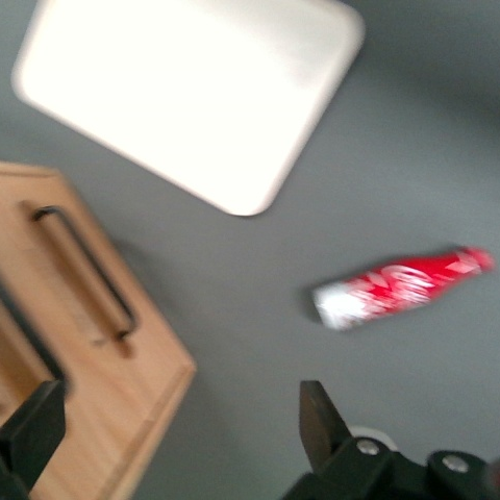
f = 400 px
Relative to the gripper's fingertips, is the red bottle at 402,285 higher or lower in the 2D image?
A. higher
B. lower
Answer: A
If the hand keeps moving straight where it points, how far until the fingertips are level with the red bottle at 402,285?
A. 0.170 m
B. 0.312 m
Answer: B
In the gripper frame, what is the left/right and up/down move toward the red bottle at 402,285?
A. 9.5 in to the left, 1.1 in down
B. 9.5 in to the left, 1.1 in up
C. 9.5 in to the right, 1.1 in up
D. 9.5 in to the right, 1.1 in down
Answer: D
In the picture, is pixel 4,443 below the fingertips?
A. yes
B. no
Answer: A
